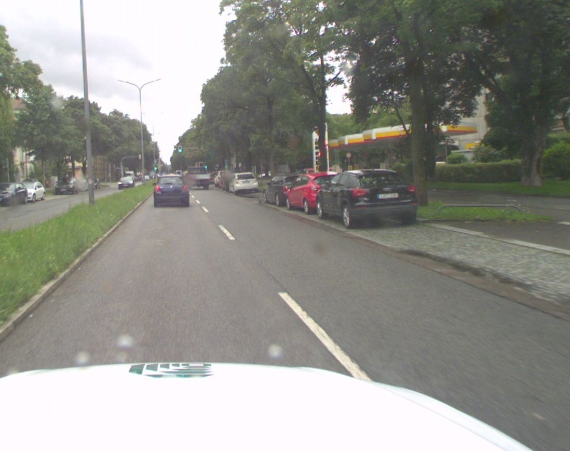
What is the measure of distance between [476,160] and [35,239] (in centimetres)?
4084

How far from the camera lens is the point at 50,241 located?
23.2ft

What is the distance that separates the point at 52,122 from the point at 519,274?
4820 cm

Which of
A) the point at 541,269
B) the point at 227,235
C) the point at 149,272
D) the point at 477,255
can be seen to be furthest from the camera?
the point at 227,235

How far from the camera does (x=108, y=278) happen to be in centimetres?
711

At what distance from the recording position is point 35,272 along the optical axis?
5808 millimetres

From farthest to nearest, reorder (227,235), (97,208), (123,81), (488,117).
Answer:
1. (123,81)
2. (488,117)
3. (97,208)
4. (227,235)

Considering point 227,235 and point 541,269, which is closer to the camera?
point 541,269

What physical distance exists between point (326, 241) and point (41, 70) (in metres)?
21.4

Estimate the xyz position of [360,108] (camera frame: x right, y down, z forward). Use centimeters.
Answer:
(426, -722, 3263)

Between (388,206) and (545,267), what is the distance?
211 inches

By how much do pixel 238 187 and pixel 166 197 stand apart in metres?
14.4

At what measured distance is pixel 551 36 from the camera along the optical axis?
69.6 ft

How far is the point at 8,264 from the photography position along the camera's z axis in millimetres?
5106

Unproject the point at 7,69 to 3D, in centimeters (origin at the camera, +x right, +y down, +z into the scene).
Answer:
(-1531, -837, 2445)

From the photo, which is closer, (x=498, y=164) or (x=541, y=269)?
(x=541, y=269)

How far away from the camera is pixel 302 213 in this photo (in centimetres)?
1873

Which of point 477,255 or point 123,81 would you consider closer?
point 477,255

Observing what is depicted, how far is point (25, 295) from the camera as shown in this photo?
5.28 metres

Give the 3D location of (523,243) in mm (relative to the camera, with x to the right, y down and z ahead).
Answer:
(4209, 266, 10835)

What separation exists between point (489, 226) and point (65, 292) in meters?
9.94

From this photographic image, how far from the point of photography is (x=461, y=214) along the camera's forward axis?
14411 mm

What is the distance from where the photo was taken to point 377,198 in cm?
1337
